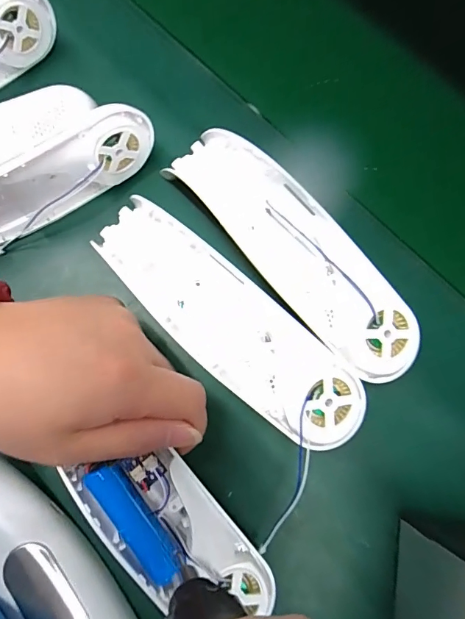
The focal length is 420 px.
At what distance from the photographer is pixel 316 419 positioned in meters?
0.233

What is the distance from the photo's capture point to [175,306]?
243 millimetres

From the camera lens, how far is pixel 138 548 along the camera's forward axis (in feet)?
0.685

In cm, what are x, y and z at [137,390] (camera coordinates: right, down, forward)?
(-4.2, 3.6, 18.7)

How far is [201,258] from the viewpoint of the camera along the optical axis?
0.242 meters

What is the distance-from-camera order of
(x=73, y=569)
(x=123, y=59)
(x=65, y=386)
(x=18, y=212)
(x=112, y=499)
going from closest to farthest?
(x=65, y=386) → (x=112, y=499) → (x=73, y=569) → (x=18, y=212) → (x=123, y=59)

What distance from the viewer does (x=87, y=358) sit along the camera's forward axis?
184 mm

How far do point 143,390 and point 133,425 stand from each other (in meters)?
0.019

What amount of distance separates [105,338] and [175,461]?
77 mm

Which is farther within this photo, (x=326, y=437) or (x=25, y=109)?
(x=25, y=109)

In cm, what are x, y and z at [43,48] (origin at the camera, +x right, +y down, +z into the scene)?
(-13.9, -19.3, 31.0)

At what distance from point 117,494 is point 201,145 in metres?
0.219

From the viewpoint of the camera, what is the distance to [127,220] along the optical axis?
0.271 m

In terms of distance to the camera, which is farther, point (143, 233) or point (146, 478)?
point (143, 233)

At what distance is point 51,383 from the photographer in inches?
7.00

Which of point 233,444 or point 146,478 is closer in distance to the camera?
point 146,478

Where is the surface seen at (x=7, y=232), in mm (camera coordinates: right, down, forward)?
(-150, -51, 280)

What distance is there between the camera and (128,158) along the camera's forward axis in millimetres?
276

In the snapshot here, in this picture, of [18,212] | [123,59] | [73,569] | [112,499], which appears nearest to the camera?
[112,499]

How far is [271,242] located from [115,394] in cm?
13.0

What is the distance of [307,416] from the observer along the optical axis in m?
0.230

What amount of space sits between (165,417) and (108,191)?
174 mm

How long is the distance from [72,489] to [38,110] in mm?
240
